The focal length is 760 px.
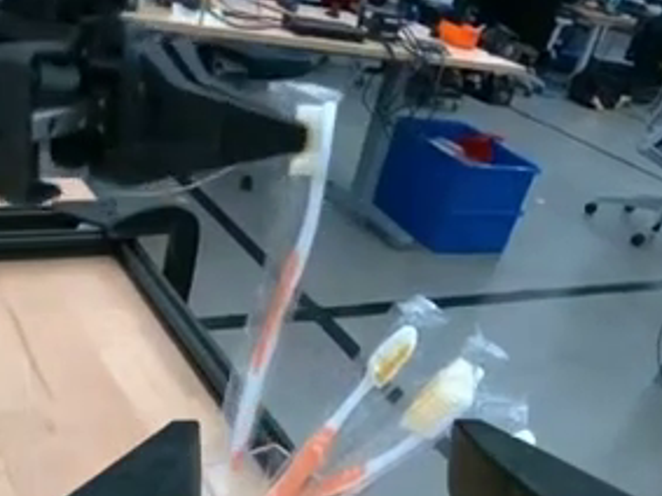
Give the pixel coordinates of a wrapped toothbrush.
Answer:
[272, 305]

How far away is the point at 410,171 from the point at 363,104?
91.9cm

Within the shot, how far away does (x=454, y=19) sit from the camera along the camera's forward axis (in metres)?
3.234

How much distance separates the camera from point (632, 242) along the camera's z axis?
12.844ft

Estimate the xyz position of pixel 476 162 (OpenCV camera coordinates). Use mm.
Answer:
(556, -325, 3082)

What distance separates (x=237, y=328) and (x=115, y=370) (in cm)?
173.4

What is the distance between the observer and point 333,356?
2268 mm

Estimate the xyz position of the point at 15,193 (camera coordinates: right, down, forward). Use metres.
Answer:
(-0.114, -0.020, 0.264)

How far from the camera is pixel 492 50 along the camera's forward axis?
3192 millimetres

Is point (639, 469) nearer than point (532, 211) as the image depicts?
Yes

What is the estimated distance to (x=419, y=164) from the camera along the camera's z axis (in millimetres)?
3208

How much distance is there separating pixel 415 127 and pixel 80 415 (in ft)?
9.609

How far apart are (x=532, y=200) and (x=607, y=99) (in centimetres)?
226.3

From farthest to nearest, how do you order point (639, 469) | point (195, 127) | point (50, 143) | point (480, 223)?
1. point (480, 223)
2. point (639, 469)
3. point (195, 127)
4. point (50, 143)

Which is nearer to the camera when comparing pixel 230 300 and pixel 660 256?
pixel 230 300

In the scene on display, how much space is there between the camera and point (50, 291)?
2.056 feet

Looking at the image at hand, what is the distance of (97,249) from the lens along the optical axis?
2.297 feet

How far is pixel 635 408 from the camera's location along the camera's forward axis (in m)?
2.452
